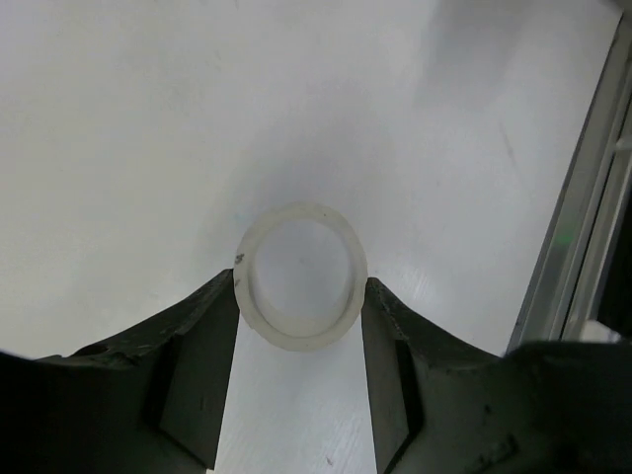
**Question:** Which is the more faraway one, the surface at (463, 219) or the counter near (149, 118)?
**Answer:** The surface at (463, 219) is the farther one.

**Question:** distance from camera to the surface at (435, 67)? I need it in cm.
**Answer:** Roughly 36.0 cm.

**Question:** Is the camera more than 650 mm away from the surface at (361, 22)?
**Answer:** No

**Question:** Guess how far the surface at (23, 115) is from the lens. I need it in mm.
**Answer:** About 270 mm from the camera.

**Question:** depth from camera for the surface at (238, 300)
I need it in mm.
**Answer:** Roughly 140 mm from the viewpoint.

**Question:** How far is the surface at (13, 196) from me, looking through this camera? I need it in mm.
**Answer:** Roughly 261 mm from the viewpoint.

